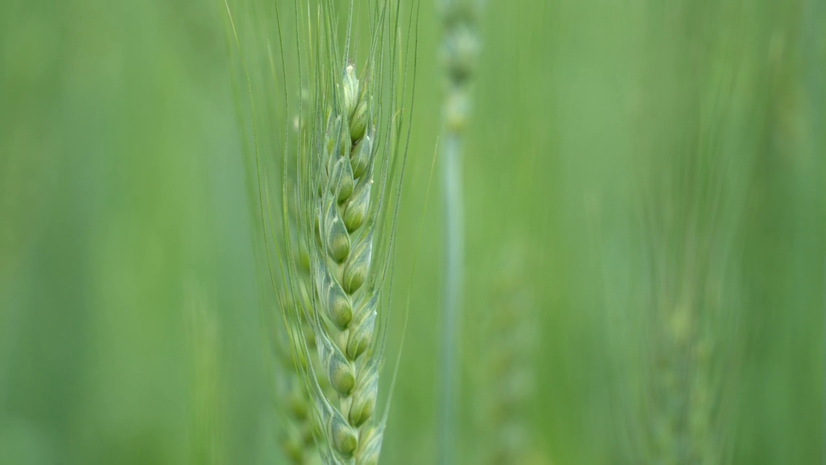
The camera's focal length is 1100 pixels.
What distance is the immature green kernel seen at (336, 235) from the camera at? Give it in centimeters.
I'd say 19.9 centimeters.

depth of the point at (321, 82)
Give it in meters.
0.205 meters, roughly.

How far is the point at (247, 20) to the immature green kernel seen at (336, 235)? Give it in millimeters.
78 millimeters or so.

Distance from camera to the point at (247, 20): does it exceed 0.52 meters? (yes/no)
no

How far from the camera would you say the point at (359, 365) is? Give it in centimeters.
Depth: 20.1 centimeters.

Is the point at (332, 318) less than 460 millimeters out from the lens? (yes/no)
yes

